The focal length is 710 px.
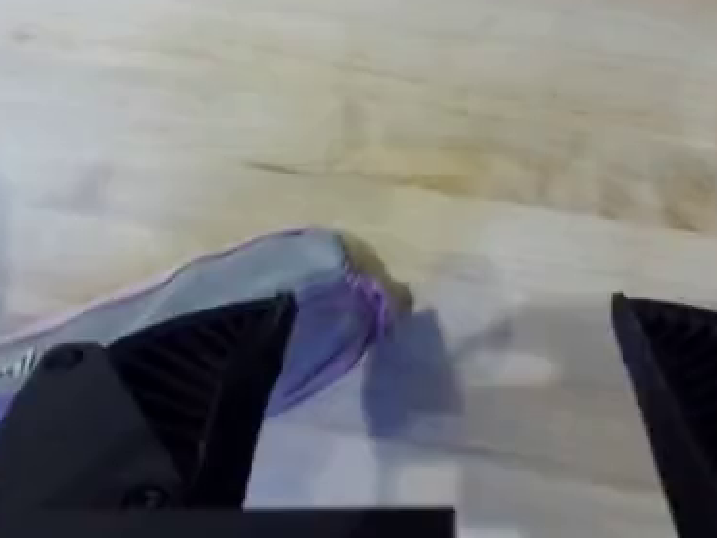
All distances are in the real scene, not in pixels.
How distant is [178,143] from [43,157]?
0.08m

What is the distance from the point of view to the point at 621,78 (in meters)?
0.37

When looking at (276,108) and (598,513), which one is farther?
(276,108)

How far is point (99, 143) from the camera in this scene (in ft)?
1.39

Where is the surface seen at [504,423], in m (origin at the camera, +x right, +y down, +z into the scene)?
(0.075, 0.080, 0.360)

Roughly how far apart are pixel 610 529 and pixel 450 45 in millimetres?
272

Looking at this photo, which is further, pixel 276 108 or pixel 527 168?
pixel 276 108

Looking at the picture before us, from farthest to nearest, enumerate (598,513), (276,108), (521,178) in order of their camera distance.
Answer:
(276,108)
(521,178)
(598,513)

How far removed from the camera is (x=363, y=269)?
1.262 ft

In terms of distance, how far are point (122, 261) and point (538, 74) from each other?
25.4cm

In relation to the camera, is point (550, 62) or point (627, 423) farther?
point (550, 62)

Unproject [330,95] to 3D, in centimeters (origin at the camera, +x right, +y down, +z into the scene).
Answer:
(-1.5, -9.9, 40.2)

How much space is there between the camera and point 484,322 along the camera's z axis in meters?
0.37

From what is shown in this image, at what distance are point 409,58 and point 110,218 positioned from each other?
0.19m

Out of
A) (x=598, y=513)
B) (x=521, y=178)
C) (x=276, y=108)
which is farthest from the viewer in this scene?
(x=276, y=108)

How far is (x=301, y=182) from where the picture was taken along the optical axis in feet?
1.31

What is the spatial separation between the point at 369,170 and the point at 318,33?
3.45 inches

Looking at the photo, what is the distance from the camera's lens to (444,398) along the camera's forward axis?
36.8 cm

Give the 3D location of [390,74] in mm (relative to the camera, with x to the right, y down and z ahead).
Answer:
(18, -110, 397)

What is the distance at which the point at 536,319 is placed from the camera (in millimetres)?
364

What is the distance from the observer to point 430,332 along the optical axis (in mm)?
373

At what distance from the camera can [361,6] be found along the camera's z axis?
1.331ft
